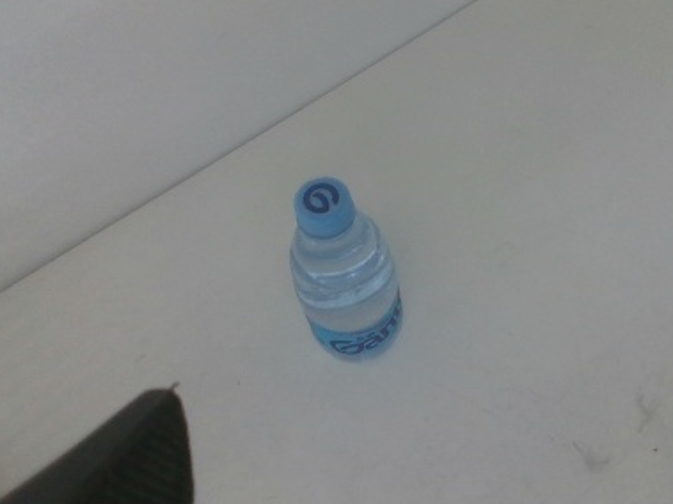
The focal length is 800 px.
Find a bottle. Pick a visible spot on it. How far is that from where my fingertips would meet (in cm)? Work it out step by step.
Where the fingertips would meet: at (440, 433), depth ≈ 11.9 cm
Bottle: at (345, 279), depth ≈ 47.0 cm
Forward = object depth - fingertip depth = 47.0 - 11.9 = 35.1 cm
Right of the fingertips ≈ -4.5 cm
Down from the fingertips ≈ -0.6 cm
Total distance = √(forward² + right² + down²) = √(35.1² + (-4.5)² + (-0.6)²) = 35.4 cm
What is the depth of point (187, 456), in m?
0.117
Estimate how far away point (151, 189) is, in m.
0.652
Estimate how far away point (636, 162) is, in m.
0.632
